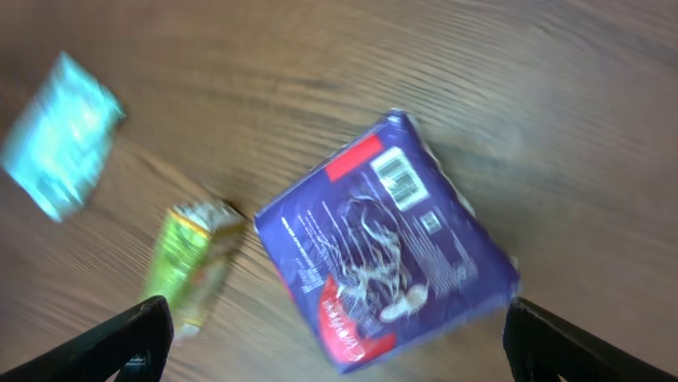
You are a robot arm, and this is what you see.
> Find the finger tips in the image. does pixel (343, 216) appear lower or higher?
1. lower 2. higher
2. higher
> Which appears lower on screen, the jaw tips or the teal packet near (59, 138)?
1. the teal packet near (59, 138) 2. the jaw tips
2. the jaw tips
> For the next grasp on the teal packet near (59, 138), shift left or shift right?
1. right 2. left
2. left
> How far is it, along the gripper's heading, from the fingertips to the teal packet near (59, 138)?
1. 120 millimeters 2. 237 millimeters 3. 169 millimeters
2. 237 millimeters
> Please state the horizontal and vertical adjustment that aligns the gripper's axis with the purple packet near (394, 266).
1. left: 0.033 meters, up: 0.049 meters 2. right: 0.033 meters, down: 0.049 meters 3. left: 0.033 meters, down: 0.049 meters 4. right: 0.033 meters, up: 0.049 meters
2. right: 0.033 meters, down: 0.049 meters
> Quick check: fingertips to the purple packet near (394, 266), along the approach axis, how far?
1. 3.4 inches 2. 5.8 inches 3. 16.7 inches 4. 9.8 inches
1. 3.4 inches
